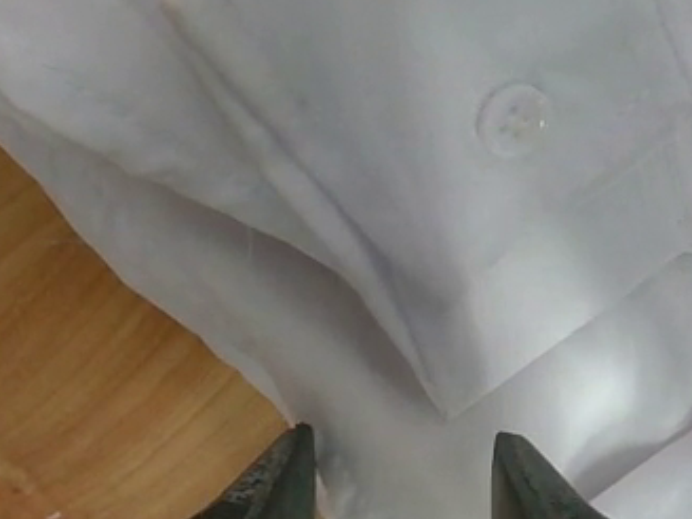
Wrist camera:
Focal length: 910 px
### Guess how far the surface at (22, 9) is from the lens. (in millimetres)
117

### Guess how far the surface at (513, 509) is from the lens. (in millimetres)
108

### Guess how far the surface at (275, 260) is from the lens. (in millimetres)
144

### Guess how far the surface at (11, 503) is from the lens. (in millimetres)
158

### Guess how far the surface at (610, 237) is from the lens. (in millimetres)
156

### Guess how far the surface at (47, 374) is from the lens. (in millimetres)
149

